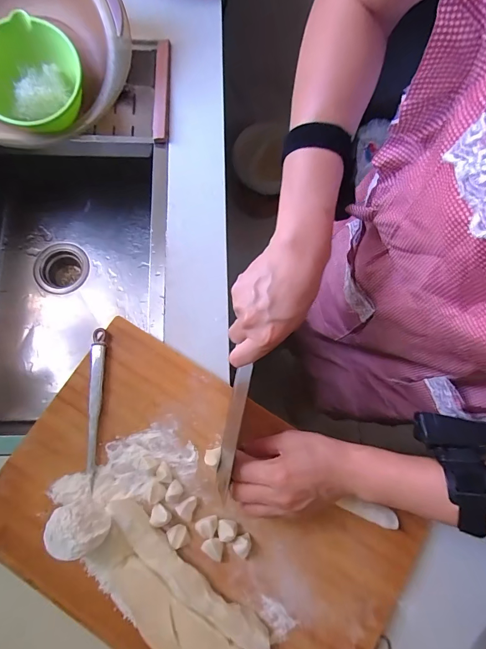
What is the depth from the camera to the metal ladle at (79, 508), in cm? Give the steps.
Edges: (105, 330), (70, 561)
True span across the view ≈ 27.2 cm
Apparent span = √((105 − 70)² + (561 − 330)²) = 234 px
Focal length ≈ 350 px
Distance from the camera = focal length × true span / apparent span = 350 × 27.2 / 234 = 40.7 cm
